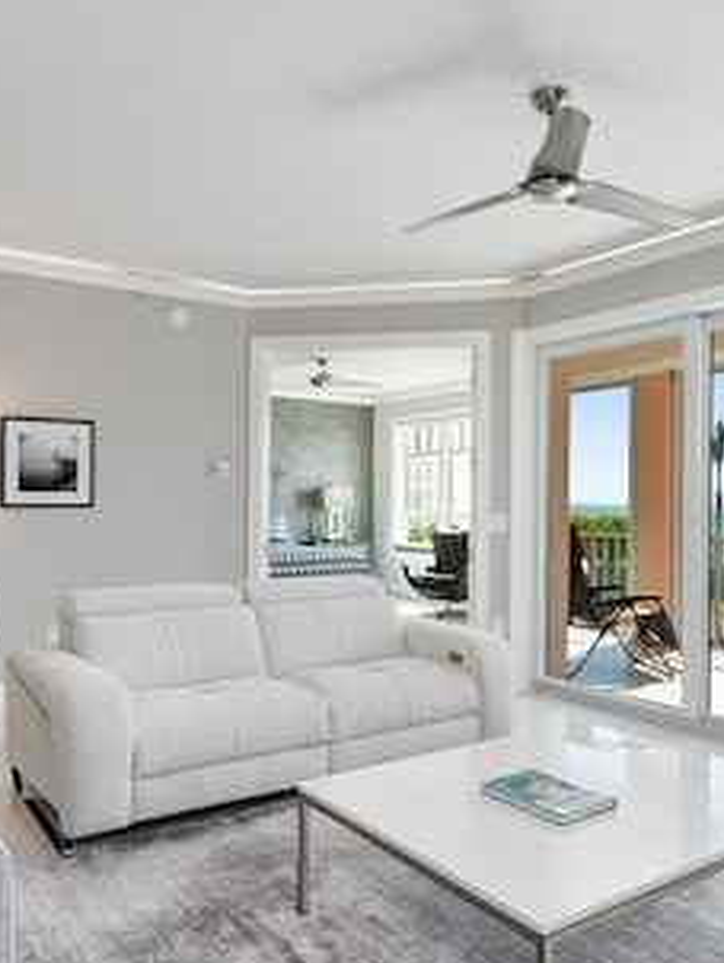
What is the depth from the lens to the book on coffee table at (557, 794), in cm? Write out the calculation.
Opposite edges: (481, 784), (616, 805)
Real size across the line of sight ≈ 37.4 cm
Apparent size = √((616 − 481)² + (805 − 784)²) = 137 px
Focal length ≈ 840 px
Depth = focal length × real size / apparent size = 840 × 37.4 / 137 = 229.3 cm
